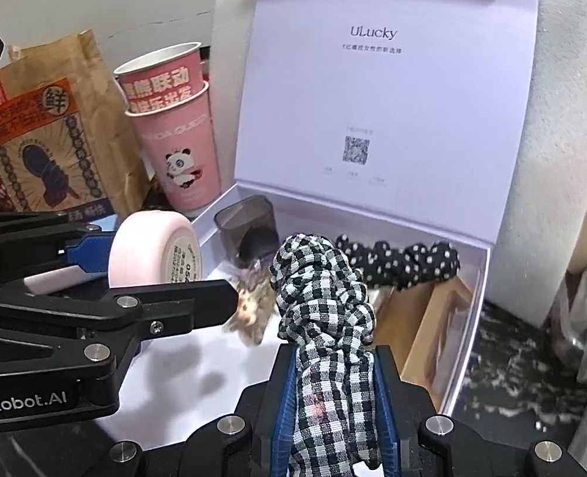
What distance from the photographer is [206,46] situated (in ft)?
1.61

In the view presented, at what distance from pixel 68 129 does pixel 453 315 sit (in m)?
0.39

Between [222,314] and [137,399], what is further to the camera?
[137,399]

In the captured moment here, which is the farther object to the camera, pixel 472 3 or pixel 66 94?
pixel 66 94

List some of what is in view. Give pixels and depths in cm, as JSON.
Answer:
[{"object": "checked scrunchie", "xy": [325, 329], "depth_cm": 11.2}]

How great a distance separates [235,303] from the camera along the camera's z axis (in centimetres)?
14.4

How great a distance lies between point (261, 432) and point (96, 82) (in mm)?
380

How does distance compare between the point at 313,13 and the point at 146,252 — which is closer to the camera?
the point at 146,252

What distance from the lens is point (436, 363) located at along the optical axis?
7.02 inches

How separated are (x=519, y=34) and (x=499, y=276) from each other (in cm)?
17.4

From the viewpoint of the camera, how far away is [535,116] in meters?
0.18

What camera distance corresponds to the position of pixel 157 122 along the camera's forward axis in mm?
310

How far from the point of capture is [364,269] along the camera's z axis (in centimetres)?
20.2

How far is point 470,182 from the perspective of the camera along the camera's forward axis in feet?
0.72

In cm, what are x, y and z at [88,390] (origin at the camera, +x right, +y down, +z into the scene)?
(-5.3, 3.7, 7.6)

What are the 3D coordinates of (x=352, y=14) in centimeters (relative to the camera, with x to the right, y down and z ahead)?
(3.8, -16.8, 23.1)

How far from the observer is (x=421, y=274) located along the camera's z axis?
0.20m

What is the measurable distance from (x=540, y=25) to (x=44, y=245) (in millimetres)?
306
